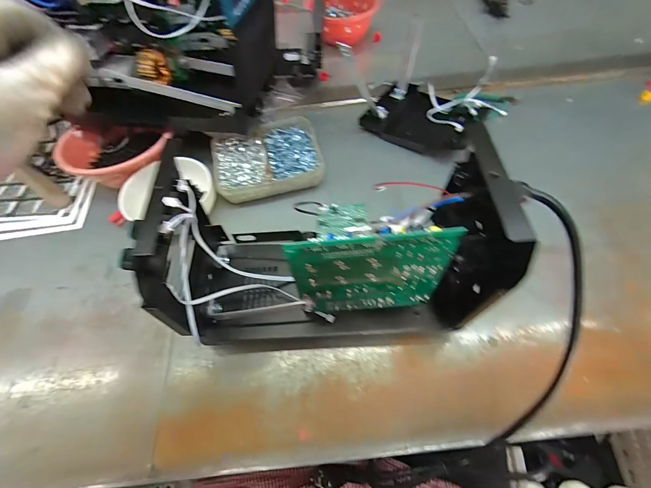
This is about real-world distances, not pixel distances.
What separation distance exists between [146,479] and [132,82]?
0.554 metres

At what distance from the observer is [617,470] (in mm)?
894

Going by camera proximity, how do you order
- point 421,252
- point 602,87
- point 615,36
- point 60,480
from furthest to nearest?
point 615,36 → point 602,87 → point 60,480 → point 421,252

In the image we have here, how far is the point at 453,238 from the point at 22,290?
0.578 metres

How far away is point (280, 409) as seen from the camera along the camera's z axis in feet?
1.180

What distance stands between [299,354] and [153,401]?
0.185m

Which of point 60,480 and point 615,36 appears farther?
point 615,36

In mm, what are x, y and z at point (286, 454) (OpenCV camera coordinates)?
(-43, 234, 335)

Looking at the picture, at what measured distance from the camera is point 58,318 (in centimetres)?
42.4

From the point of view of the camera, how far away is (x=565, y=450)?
86.0 centimetres

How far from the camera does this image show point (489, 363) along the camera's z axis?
1.233 feet

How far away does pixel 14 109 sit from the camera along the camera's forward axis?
0.168m

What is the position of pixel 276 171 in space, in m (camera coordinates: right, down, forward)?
(-0.082, -0.120, 0.505)

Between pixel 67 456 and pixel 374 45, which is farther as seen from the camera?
pixel 374 45

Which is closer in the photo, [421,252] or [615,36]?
[421,252]

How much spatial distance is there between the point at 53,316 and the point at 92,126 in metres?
0.331

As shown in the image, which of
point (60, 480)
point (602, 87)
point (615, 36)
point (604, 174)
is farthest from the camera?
point (615, 36)

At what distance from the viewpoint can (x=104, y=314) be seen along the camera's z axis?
16.85 inches

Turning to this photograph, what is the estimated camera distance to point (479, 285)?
1.066 ft

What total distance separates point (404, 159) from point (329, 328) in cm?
33.4

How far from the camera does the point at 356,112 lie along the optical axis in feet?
2.059

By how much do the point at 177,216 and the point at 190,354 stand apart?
22.2 centimetres

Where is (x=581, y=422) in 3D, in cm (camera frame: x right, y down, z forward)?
(28.1, 19.6, 33.2)
